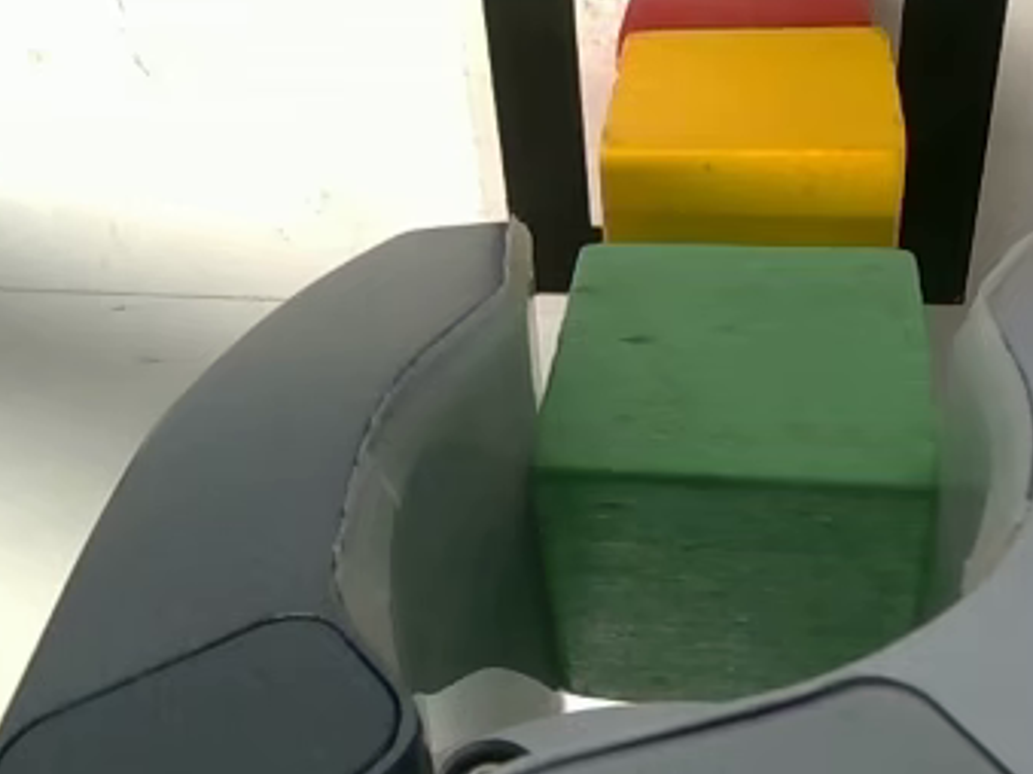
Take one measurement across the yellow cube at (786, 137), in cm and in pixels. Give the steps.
Real size ≈ 4.0 cm
Opposite edges: (604, 137), (903, 137)
Size in the image = 903 - 604 = 299 px
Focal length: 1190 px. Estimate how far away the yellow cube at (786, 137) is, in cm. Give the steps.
Distance from the camera = focal length * real size / size in the image = 1190 * 4.0 / 299 = 15.9 cm
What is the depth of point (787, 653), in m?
0.12
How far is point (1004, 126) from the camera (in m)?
0.23
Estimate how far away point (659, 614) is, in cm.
12.4
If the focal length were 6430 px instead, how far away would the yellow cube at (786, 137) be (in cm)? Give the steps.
Distance from the camera = focal length * real size / size in the image = 6430 * 4.0 / 299 = 86.0 cm
